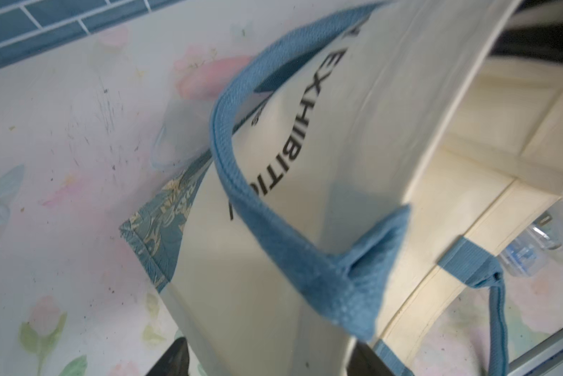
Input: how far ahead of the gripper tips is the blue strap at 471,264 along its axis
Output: It's 13.5 cm.
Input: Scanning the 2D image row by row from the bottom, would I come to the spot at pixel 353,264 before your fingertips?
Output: No.
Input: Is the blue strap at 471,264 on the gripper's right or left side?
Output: From what I can see, right.
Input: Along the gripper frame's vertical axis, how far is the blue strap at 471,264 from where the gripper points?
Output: Move 8.3 cm down.
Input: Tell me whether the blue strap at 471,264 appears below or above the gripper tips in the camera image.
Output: In the camera image, the blue strap at 471,264 is above the gripper tips.
